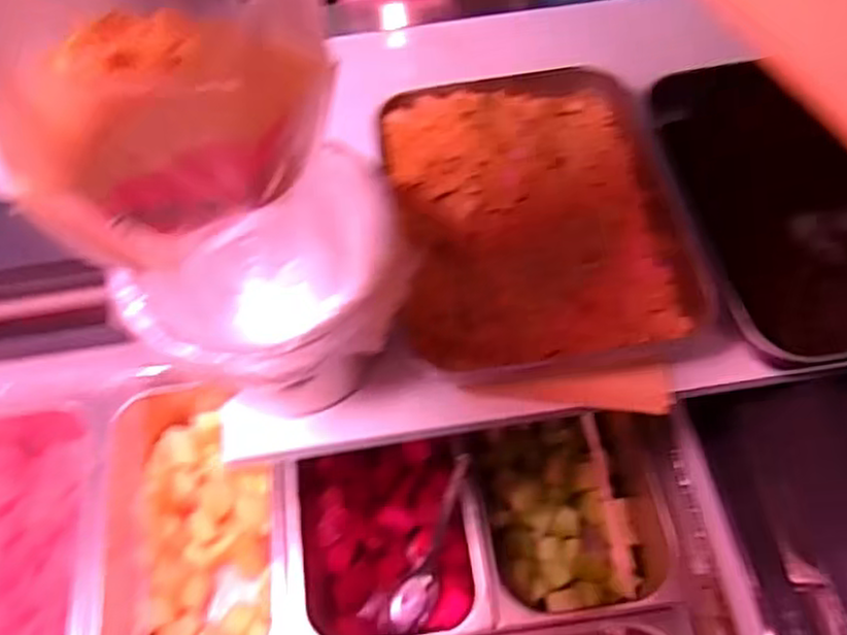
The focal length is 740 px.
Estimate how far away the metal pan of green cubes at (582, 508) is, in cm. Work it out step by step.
Edges: (572, 414), (572, 621)
Physical size: about 18.1 cm
Size in pixels = 621 - 414 = 207 px
Distance = focal length * physical size / size in pixels = 740 * 18.1 / 207 = 64.7 cm
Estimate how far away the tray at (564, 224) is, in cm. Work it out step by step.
Edges: (401, 314), (707, 275)
Physical size: about 21.8 cm
Size in pixels = sqrt((707 - 401)^2 + (314 - 275)^2) = 308 px
Distance = focal length * physical size / size in pixels = 740 * 21.8 / 308 = 52.4 cm
